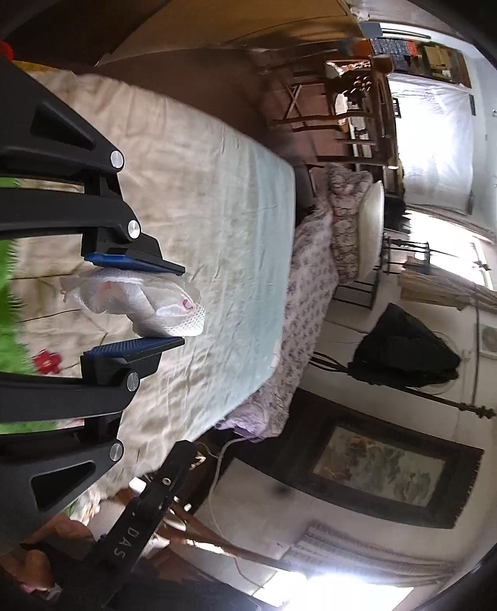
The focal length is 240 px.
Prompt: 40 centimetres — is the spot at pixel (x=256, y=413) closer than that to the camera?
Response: No.

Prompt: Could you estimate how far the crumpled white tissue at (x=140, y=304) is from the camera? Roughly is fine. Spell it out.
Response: Ten centimetres.

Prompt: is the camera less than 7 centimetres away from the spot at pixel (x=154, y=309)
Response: No.

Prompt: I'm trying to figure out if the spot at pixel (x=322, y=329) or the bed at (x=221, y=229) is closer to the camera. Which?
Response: The bed at (x=221, y=229).

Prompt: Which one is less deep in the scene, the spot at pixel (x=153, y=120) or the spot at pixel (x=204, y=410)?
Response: The spot at pixel (x=153, y=120).

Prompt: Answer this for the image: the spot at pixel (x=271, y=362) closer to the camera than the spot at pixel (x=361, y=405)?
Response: Yes.

